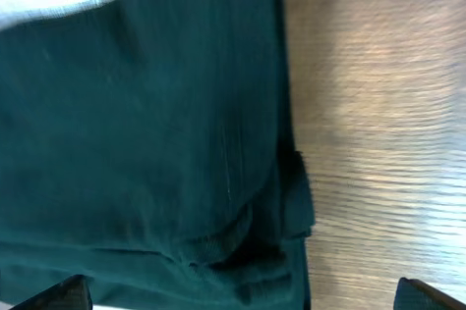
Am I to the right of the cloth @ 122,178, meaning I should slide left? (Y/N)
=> Y
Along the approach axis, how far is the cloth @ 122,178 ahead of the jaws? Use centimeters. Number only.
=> 8.6
